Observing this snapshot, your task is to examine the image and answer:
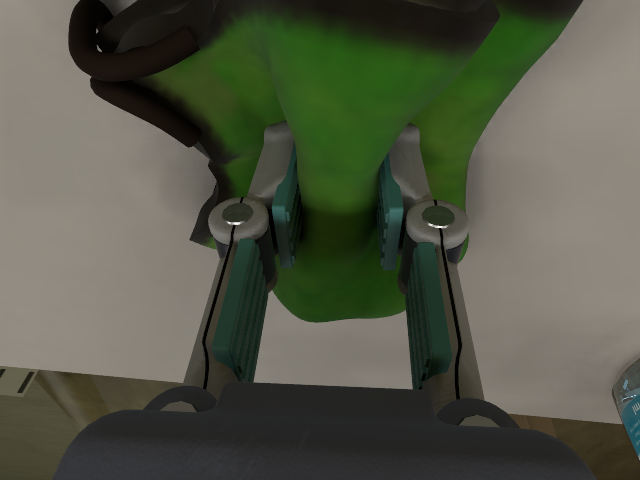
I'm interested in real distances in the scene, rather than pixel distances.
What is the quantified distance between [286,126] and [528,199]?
10.7 centimetres

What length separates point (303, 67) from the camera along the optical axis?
0.086 meters

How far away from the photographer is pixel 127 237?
0.208m

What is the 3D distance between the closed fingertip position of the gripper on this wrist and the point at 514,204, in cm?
8.6

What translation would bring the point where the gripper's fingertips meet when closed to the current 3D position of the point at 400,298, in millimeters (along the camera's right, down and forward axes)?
(22, 41, 13)

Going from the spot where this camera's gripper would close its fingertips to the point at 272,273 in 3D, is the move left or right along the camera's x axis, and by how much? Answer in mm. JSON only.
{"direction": "left", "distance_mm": 20}

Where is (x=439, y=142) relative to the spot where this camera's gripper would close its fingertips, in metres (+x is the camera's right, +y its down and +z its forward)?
(0.032, -0.012, 0.001)

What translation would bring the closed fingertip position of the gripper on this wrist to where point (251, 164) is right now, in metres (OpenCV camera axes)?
(-0.031, -0.007, 0.012)

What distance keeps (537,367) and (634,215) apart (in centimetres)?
13.0

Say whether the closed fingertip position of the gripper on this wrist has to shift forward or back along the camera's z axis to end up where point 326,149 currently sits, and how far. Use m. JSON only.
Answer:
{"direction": "back", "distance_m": 0.037}

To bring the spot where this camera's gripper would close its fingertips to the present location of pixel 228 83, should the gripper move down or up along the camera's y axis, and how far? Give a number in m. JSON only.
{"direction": "up", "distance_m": 0.025}

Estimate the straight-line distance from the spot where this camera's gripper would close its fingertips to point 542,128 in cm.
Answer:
7.8

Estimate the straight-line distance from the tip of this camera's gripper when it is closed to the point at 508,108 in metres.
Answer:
0.066

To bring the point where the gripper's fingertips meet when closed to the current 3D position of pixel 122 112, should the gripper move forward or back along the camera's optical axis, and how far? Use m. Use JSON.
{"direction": "forward", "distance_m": 0.024}

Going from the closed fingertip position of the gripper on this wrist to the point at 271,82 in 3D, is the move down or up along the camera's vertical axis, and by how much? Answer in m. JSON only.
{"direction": "up", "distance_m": 0.026}

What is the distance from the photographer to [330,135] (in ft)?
0.311

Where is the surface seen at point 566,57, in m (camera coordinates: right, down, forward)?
(0.078, -0.058, 0.133)

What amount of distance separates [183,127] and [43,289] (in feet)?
0.629

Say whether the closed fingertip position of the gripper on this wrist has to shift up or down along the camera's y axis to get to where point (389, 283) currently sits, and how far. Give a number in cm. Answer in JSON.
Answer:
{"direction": "down", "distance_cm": 3.5}

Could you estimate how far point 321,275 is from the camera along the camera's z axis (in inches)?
5.16
